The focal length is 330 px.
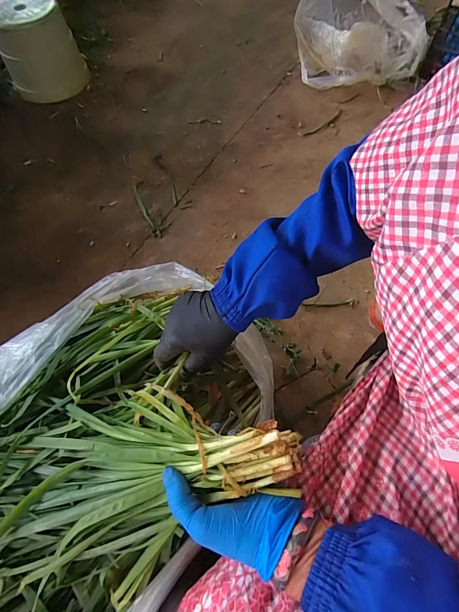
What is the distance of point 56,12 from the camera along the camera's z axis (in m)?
1.018

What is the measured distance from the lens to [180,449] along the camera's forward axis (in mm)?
308

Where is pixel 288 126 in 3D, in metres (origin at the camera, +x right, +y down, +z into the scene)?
(0.207, -0.638, 1.143)

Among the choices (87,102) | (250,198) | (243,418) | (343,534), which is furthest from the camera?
(87,102)

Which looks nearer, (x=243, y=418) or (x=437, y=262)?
(x=437, y=262)

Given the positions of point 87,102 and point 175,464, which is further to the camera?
point 87,102

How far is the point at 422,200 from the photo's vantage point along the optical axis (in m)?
0.191

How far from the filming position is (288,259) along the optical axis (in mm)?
331

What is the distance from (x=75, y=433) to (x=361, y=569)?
0.289 m

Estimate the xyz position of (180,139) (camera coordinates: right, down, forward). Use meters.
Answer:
(-0.168, -0.570, 1.097)

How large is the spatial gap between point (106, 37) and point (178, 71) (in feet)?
1.400

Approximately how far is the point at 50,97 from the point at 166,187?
0.616 meters

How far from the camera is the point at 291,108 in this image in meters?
1.171

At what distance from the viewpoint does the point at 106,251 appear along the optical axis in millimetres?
908

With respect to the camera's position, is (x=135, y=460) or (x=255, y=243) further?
(x=255, y=243)

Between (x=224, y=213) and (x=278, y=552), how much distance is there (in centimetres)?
86.5

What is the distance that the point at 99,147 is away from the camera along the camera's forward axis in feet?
3.580

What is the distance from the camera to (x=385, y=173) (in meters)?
0.253

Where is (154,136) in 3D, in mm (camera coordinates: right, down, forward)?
(-259, -587, 1108)

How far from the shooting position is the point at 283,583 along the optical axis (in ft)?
0.836

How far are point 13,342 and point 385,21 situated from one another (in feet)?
5.587

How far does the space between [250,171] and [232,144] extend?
143mm

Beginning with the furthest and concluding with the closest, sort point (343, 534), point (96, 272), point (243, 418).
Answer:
point (96, 272) → point (243, 418) → point (343, 534)
